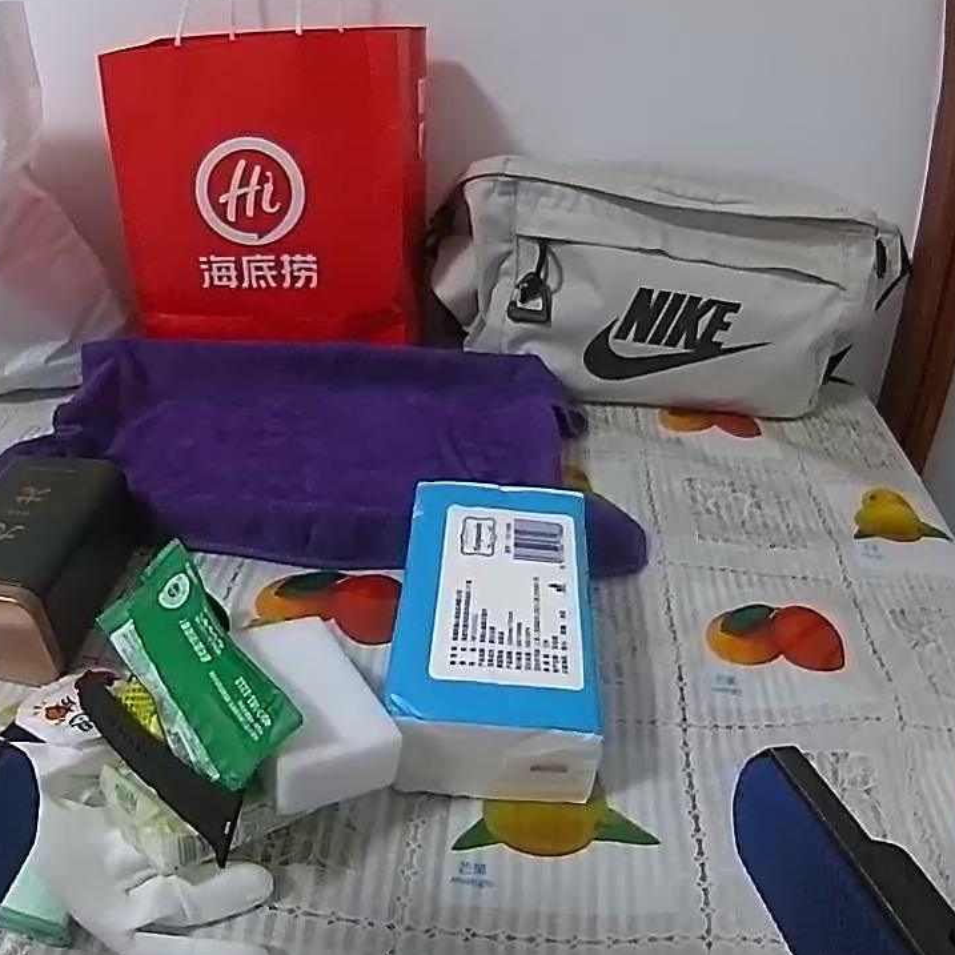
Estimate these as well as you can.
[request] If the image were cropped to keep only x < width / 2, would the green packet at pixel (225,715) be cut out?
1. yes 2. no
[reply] 2.
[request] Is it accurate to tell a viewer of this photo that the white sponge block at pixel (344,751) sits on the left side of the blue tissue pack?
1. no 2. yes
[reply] 2.
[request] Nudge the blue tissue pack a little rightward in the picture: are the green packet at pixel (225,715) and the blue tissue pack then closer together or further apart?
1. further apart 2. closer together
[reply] 1.
